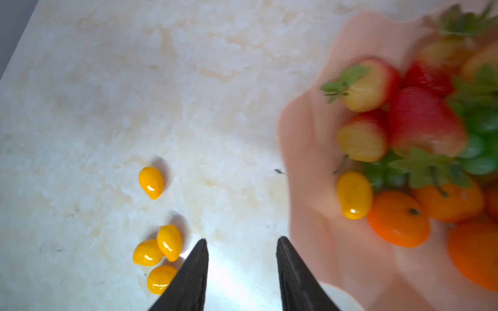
Answer false or true: in the wrist camera view, the gripper is to the left of the small yellow tomato at <355, 192>.
=> True.
Turn the image upside down: which of the small yellow tomato at <355, 192> or the red strawberry at <426, 125> would now appear higher?
=> The small yellow tomato.
